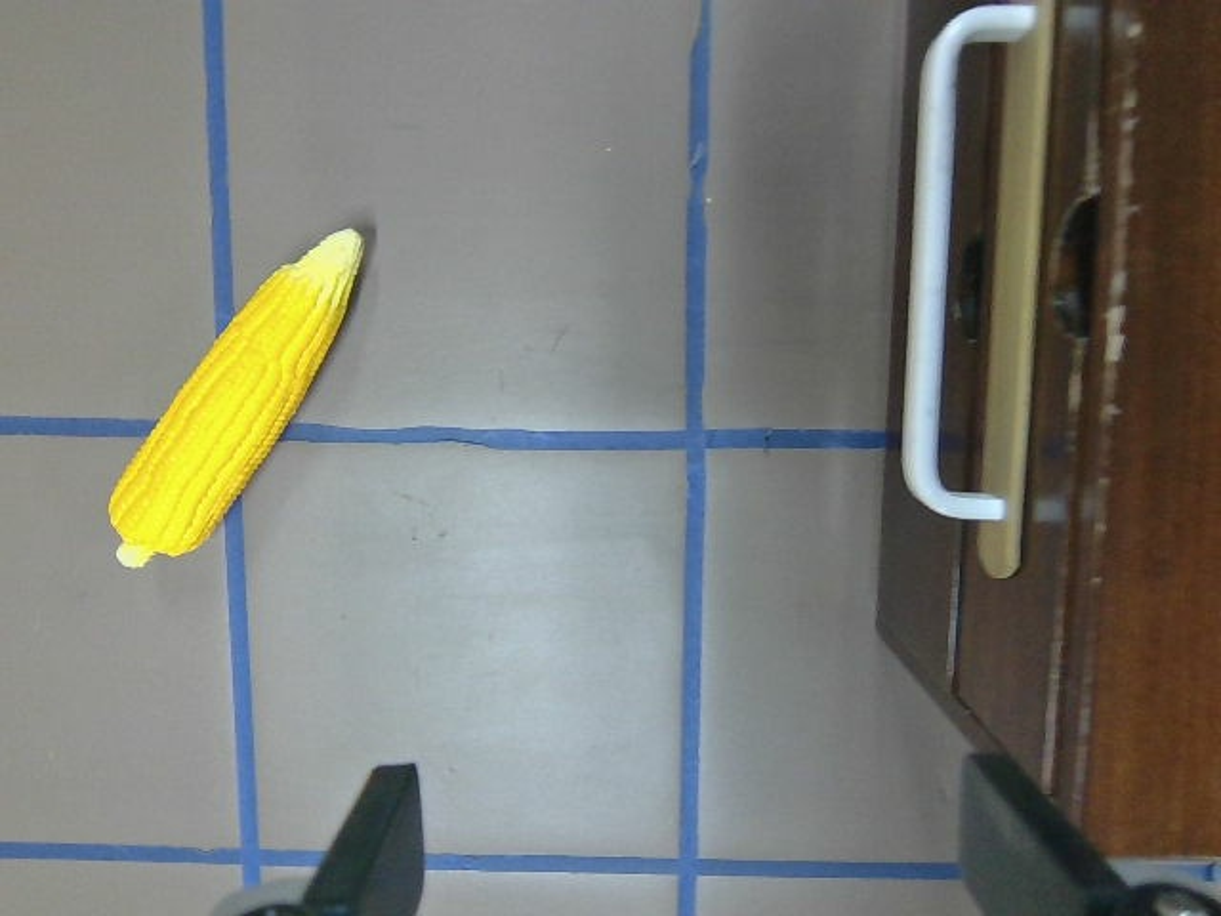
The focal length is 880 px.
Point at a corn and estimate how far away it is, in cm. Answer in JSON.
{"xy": [239, 399], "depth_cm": 41.5}
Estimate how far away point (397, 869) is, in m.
0.131
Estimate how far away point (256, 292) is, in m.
0.433
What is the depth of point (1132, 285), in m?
0.248
